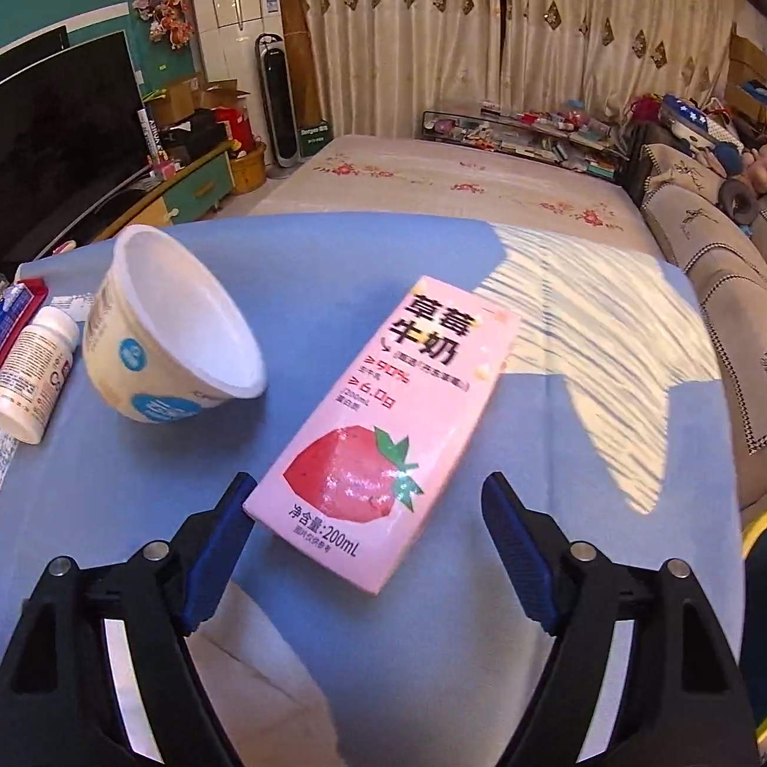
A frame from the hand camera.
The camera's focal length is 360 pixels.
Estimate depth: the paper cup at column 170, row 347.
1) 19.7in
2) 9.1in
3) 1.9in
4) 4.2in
4)
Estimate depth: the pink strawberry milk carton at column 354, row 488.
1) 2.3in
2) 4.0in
2)
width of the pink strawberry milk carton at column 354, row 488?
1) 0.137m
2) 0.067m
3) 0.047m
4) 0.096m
3)
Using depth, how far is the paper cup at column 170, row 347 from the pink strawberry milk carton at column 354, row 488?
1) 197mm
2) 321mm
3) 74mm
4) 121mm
3)
